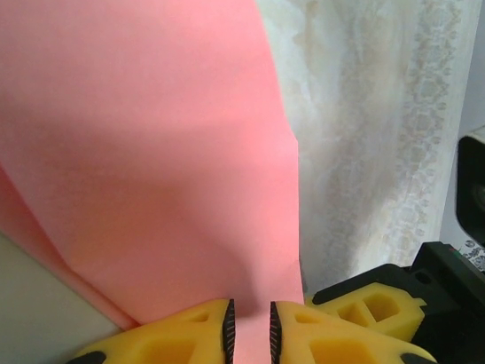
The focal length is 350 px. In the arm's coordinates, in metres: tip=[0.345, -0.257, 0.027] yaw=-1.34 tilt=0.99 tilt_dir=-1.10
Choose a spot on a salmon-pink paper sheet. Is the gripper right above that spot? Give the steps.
Salmon-pink paper sheet: pixel (134, 144)
Spot straight below the gripper: (234, 309)
Offset right in the image ≈ -0.027 m
Offset up in the image ≈ 0.048 m
Image right, in the arm's axes = (cos(yaw), sin(yaw)) = (cos(-1.34), sin(-1.34)) = (0.229, -0.973)
Image up, in the arm's axes = (-sin(yaw), cos(yaw)) = (0.973, 0.229)
Move = offset right · image right + offset up · image up = -0.027 · (0.229, -0.973) + 0.048 · (0.973, 0.229) = (0.041, 0.037) m
New position = tip + move = (0.345, -0.257) + (0.041, 0.037) = (0.386, -0.220) m
Distance to move = √(0.041² + 0.037²) = 0.055 m
Lined up (within 0.02 m)? 0.055 ≥ 0.02, so no
